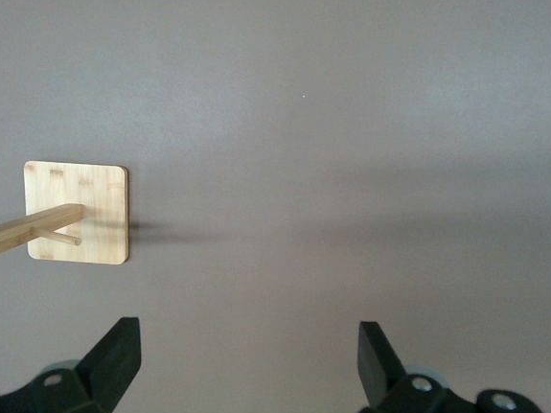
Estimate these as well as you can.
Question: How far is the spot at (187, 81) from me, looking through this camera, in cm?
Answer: about 56.0 centimeters

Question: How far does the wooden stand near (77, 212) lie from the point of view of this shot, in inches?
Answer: about 22.2 inches

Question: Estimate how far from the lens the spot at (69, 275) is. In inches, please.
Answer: about 24.2 inches

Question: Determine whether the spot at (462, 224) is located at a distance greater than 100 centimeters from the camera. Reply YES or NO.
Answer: NO

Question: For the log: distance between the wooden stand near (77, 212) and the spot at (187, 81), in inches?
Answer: about 10.3 inches

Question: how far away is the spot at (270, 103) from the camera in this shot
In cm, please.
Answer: about 56.3 centimeters

